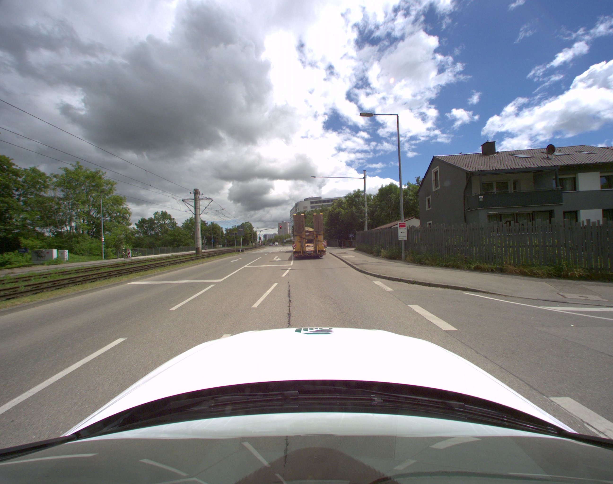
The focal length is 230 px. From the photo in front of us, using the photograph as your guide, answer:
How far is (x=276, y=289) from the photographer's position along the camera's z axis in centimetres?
720

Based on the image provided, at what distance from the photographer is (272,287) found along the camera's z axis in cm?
748

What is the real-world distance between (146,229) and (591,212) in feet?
262

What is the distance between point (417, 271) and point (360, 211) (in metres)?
24.5

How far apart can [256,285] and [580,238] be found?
36.8 ft

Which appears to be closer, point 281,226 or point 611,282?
point 611,282

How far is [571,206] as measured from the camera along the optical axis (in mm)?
16606

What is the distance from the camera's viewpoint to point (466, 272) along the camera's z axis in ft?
28.0

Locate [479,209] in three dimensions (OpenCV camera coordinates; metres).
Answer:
(11.80, -2.19, 16.07)

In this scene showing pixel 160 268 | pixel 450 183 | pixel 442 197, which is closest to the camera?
pixel 160 268

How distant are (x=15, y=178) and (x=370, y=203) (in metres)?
48.9

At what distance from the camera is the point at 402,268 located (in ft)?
33.3

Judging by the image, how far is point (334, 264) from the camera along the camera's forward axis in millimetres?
13756

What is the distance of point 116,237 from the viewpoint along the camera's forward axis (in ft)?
96.2

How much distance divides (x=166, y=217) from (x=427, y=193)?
65.0m

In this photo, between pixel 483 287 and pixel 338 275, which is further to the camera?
pixel 338 275

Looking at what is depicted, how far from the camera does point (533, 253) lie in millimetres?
8491

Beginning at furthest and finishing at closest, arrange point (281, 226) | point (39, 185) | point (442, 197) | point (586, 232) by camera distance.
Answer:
point (281, 226) > point (39, 185) > point (442, 197) > point (586, 232)

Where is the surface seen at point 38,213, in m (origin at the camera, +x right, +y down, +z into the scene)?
(-34.79, -3.49, 29.33)

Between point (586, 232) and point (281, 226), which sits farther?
point (281, 226)

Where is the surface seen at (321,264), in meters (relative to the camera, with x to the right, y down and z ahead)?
(0.66, 1.44, 13.89)

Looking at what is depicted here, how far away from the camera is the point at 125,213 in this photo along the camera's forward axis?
113 ft

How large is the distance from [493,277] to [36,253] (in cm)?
3805
